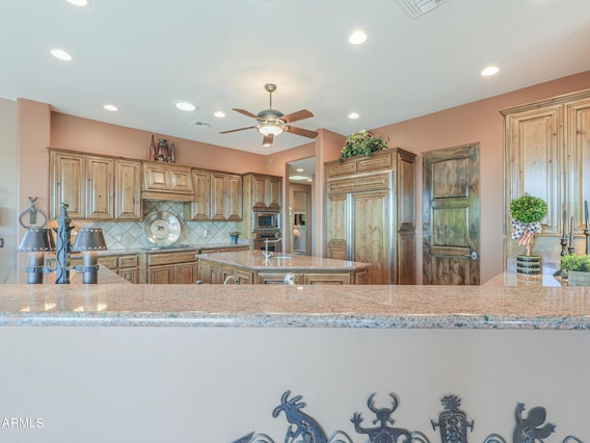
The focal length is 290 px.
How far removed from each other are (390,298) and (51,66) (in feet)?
12.4

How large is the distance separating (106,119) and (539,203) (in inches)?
211

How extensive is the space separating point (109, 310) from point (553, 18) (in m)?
3.26

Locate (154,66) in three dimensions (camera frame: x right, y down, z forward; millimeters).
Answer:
(-1374, -1520, 2880)

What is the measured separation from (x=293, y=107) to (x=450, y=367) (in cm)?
368

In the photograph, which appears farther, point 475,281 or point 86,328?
point 475,281

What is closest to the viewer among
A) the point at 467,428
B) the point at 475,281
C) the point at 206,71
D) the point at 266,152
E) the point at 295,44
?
the point at 467,428

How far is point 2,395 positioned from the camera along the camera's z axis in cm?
76

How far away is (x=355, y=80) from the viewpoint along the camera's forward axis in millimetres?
3134

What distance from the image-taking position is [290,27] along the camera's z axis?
89.8 inches

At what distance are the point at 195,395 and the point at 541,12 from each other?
3.13m

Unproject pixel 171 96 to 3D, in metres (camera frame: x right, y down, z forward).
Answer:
(-1.49, -1.52, 3.57)

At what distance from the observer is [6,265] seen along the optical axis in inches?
145

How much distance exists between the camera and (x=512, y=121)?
257cm

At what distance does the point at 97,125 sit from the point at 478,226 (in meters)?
5.56

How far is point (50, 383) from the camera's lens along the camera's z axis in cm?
76

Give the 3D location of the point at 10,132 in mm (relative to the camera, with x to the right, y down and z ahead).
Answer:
(-3553, -1112, 3726)

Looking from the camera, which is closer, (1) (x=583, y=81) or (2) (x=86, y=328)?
(2) (x=86, y=328)

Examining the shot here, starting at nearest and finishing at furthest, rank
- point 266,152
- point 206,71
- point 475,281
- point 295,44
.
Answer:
1. point 295,44
2. point 206,71
3. point 475,281
4. point 266,152

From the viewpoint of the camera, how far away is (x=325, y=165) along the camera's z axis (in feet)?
15.6

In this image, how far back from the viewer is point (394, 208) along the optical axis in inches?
153

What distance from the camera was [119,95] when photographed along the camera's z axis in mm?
3555

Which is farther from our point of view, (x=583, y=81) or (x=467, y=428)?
(x=583, y=81)
